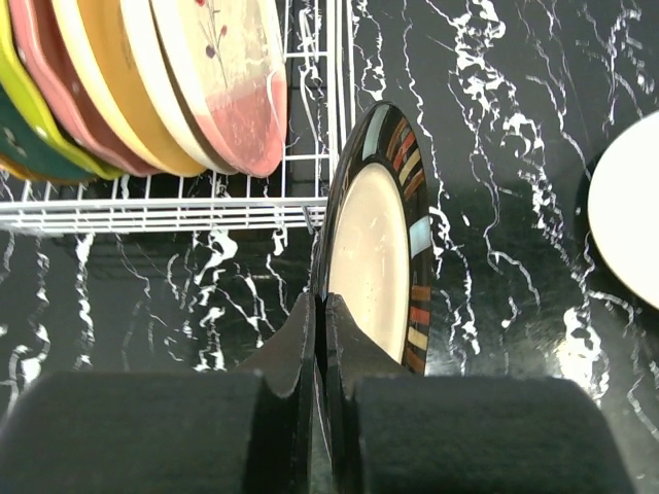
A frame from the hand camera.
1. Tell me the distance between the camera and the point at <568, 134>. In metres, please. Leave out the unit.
0.382
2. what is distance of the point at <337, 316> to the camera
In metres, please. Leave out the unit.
0.122
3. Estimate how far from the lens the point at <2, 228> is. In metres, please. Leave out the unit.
0.361
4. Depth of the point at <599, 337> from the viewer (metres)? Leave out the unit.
0.332
